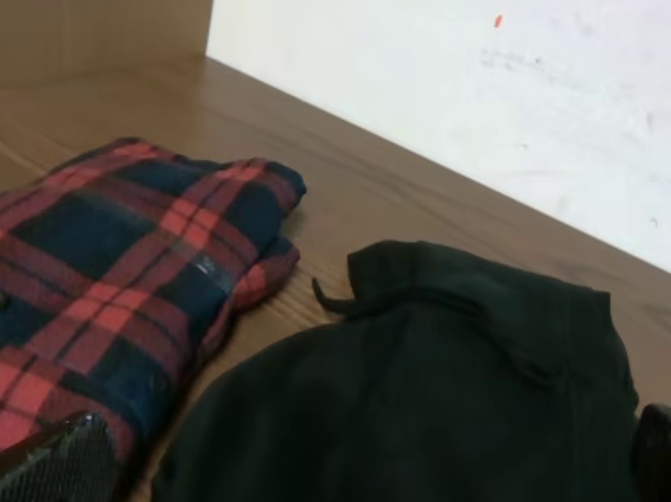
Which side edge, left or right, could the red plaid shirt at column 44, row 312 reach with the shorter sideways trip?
left

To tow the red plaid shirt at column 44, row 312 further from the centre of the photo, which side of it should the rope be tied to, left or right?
left

